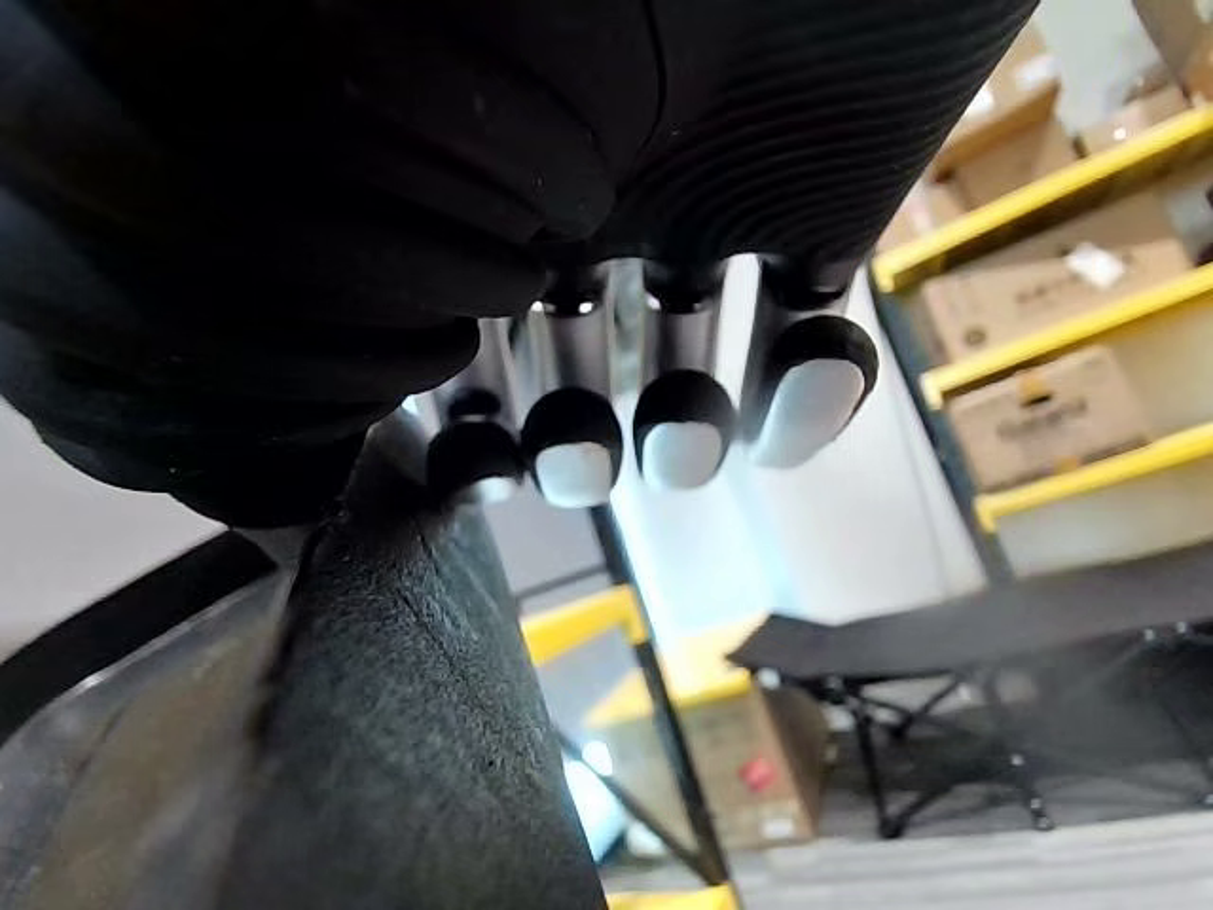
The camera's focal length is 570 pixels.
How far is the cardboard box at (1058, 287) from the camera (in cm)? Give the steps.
True span ≈ 19.2 cm
Endpoints: (1039, 236), (1070, 317)
Span in the image = √((1070 − 1039)² + (317 − 236)²) = 87 px
Depth = focal length × true span ÷ span in the image = 570 × 19.2 ÷ 87 = 125.8 cm
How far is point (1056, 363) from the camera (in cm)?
129.2
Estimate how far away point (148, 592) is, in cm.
11.5
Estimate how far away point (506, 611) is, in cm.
12.0
